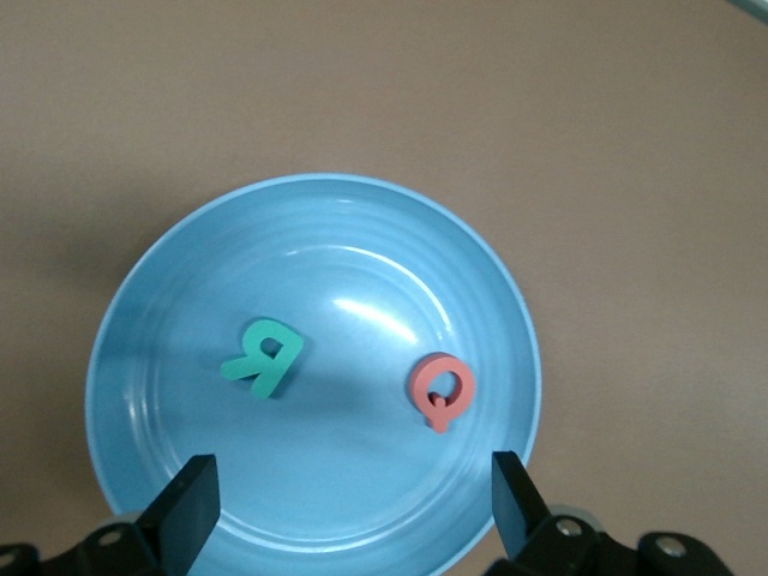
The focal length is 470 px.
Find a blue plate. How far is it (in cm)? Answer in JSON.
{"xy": [342, 485], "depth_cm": 22.4}
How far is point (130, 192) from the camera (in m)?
0.205
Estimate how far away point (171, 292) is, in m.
0.197
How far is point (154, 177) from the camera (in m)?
0.207
